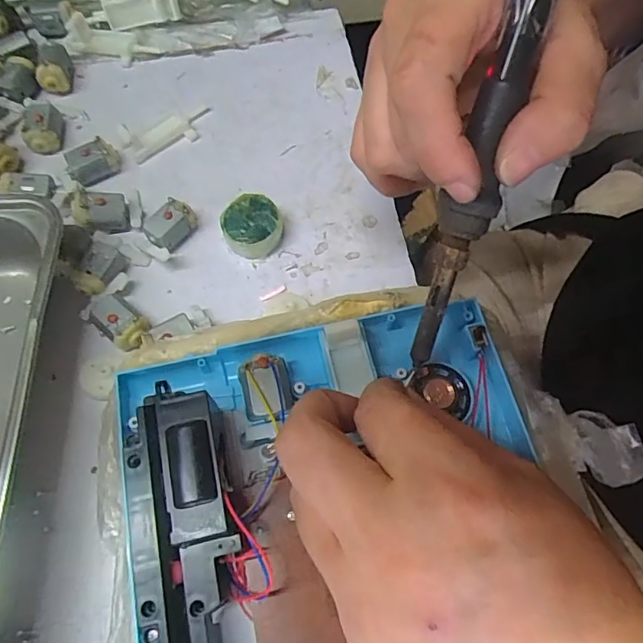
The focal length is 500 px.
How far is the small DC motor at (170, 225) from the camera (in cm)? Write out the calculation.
Edge pixels: (152, 243), (189, 206)
Real size: about 2.9 cm
Size in the image = sqrt((189 - 152)^2 + (243 - 206)^2) = 52 px
Depth = focal length * real size / size in the image = 500 * 2.9 / 52 = 27.9 cm
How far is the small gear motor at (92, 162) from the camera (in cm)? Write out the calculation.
Edge pixels: (68, 175), (118, 151)
Real size: about 3.3 cm
Size in the image = sqrt((118 - 68)^2 + (175 - 151)^2) = 55 px
Depth = focal length * real size / size in the image = 500 * 3.3 / 55 = 30.0 cm
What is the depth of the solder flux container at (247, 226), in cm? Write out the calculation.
Edge pixels: (252, 193), (252, 259)
Real size: about 3.8 cm
Size in the image = 259 - 193 = 66 px
Depth = focal length * real size / size in the image = 500 * 3.8 / 66 = 28.8 cm
